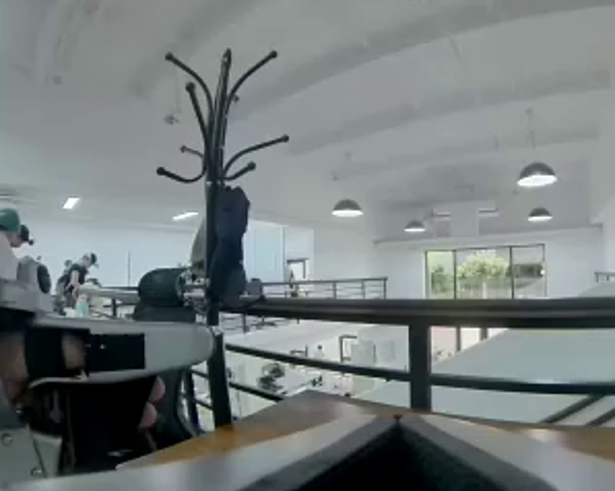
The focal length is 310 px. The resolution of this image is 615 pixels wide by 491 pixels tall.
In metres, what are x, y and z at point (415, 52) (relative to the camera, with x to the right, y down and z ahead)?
(1.209, -2.411, 3.358)

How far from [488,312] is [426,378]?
0.928 ft

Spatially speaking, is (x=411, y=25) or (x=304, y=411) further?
(x=411, y=25)

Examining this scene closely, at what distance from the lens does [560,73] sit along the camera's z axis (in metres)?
2.923

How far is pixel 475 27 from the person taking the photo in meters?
2.732

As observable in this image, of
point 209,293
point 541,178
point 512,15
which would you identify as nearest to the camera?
point 209,293

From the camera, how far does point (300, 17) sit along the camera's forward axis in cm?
303.2

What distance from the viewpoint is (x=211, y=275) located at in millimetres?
763

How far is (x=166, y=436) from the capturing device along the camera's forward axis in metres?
1.120

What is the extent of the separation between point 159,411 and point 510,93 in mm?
5079

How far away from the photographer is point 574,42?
2.396 m

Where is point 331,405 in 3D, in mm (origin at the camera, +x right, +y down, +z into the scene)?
(54, 470, 854)

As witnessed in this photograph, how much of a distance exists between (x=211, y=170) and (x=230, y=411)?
0.631m

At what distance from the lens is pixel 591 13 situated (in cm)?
195.9

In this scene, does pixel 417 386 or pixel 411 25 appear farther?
pixel 411 25

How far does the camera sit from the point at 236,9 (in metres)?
2.927

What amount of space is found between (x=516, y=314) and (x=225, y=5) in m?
3.718

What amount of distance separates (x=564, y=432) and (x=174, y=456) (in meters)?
0.858

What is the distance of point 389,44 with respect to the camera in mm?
3292

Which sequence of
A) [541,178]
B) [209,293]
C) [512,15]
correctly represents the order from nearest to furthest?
[209,293] → [512,15] → [541,178]

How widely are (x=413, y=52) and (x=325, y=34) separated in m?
1.095

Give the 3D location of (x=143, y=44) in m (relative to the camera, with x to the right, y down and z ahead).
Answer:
(-1.998, -2.302, 3.287)

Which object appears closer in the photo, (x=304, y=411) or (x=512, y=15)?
(x=304, y=411)
